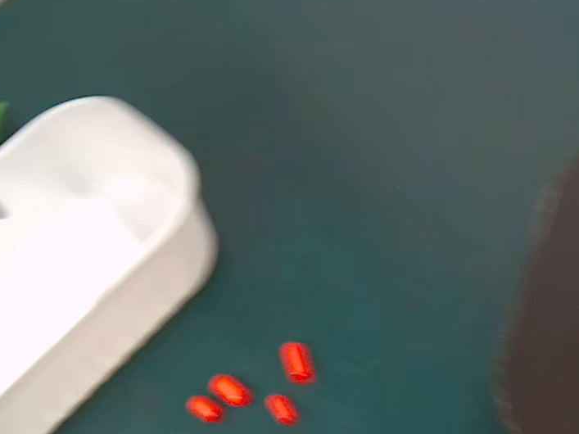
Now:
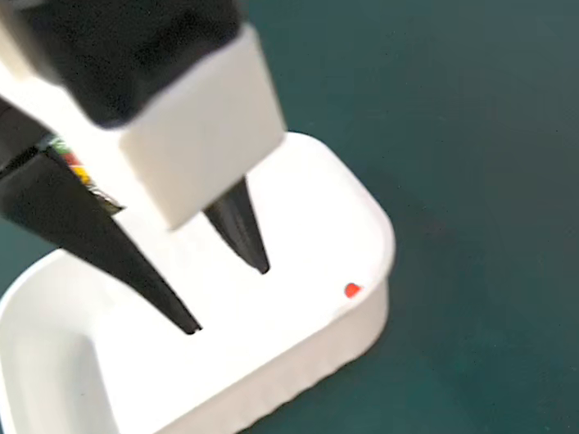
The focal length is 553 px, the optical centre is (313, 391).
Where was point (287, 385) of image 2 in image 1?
[126, 330]
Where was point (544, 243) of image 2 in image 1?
[341, 149]
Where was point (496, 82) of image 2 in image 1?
[282, 14]
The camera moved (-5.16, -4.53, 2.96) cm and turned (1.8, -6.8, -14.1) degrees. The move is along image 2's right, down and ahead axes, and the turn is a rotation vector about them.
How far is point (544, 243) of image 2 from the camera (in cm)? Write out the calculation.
Match in image 1: (341, 149)
Lens distortion: small, but non-square pixels can throw off triangulation
Depth ≈ 38.8 cm
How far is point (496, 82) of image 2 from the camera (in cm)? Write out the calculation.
Match in image 1: (282, 14)
Lens distortion: small, but non-square pixels can throw off triangulation
Depth ≈ 48.3 cm
